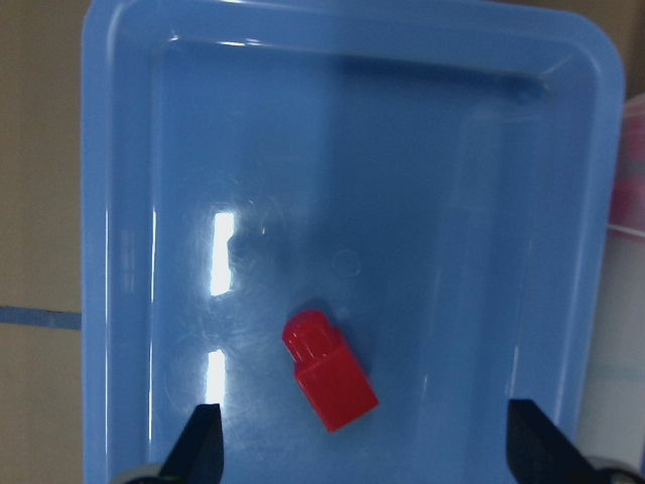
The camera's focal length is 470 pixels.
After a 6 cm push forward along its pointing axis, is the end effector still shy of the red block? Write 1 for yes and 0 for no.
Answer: 1
